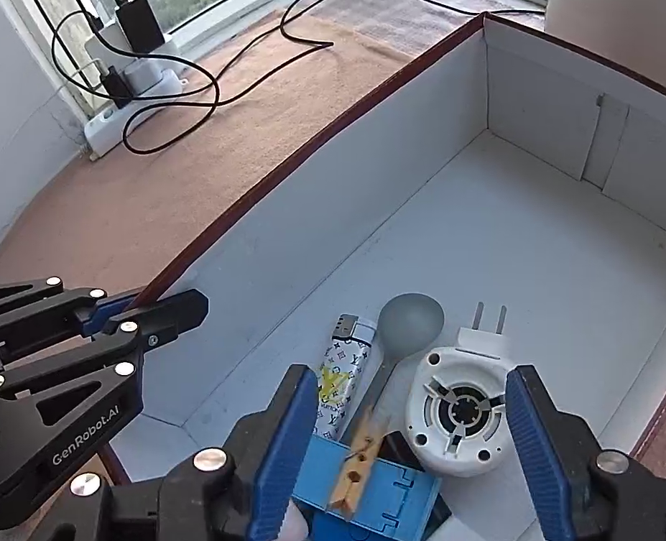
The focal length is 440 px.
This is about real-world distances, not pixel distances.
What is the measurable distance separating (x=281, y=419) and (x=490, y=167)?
253 millimetres

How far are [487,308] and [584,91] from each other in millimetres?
142

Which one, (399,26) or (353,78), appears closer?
(353,78)

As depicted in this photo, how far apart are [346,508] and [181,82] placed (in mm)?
471

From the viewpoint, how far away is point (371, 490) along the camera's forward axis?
194 mm

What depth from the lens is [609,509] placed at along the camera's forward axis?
5.9cm

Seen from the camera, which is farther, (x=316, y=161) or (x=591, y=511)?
(x=316, y=161)

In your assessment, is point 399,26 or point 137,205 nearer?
point 137,205

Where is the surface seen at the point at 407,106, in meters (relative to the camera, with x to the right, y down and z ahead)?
(0.038, -0.090, 0.229)

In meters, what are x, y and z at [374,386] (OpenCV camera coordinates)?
(0.022, 0.064, 0.236)

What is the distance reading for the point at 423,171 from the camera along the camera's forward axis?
11.10 inches

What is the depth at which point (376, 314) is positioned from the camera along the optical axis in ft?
0.856

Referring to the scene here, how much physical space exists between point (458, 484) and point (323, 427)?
7.7 centimetres

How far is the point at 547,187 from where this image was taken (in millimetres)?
271

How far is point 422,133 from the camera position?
25.6 centimetres

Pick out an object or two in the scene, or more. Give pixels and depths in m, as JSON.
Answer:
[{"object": "small wooden clothespin", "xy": [357, 463], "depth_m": 0.202}, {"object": "patterned lighter", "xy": [343, 373], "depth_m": 0.238}]

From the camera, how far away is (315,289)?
28.0 cm

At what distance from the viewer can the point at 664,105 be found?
171mm
